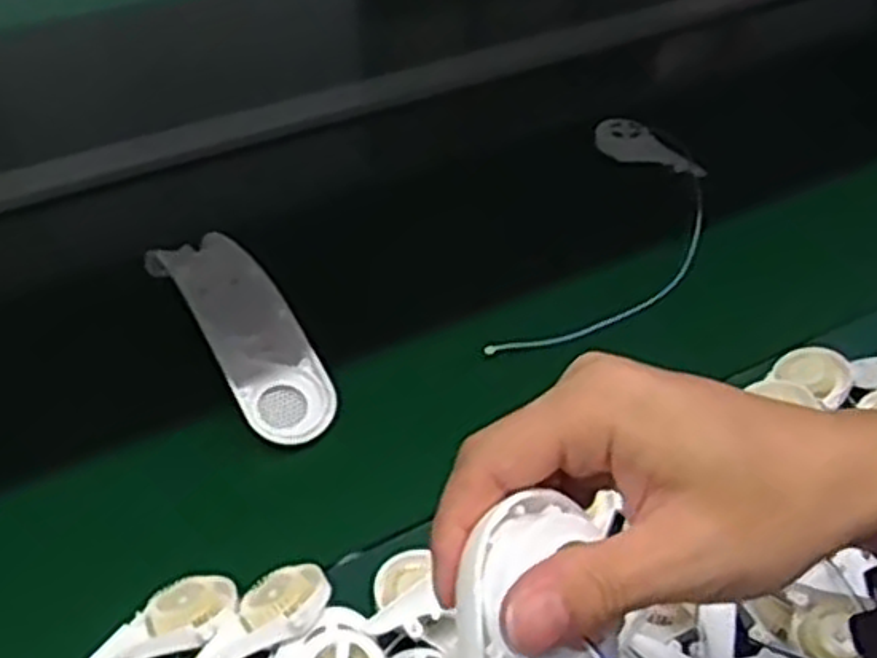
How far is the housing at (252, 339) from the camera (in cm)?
59.1
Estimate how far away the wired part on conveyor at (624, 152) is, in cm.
70.4
